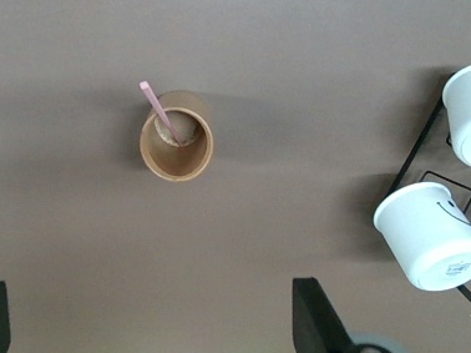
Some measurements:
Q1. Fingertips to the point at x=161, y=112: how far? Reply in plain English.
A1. Roughly 36 cm.

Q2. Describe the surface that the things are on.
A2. The things are on a plain, smooth greyish-brown surface.

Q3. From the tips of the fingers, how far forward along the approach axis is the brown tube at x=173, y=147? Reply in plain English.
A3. Around 45 cm to go.

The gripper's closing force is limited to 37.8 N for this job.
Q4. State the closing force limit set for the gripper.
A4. 37.8 N

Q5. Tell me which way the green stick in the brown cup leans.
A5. The stick is pink, not green; it leans to the upper left.

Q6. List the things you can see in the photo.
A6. Brown cup, pink stick, white cups, black rack, gripper fingers

